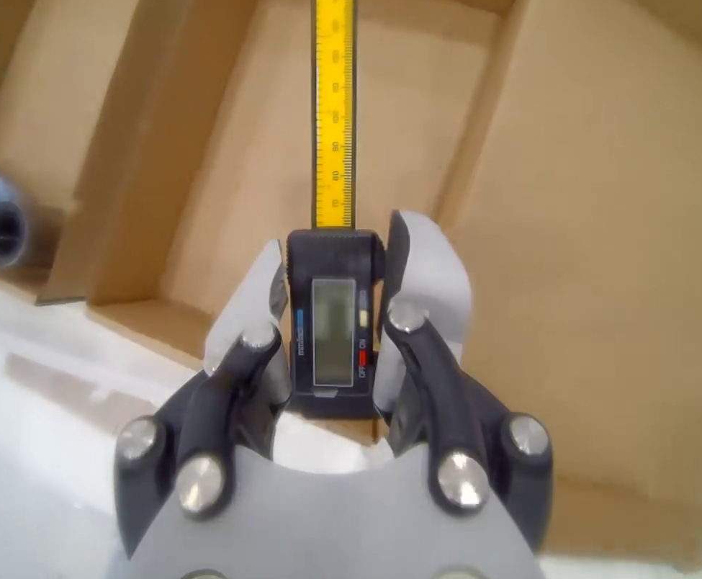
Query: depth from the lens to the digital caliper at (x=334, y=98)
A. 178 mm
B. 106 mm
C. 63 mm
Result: B
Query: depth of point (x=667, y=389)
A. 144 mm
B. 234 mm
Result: B
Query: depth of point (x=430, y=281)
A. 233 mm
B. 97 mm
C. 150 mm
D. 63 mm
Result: B
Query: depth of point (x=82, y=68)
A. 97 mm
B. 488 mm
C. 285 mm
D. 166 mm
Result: C
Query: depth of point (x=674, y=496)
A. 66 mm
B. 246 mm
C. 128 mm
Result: B
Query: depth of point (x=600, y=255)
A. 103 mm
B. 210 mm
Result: B
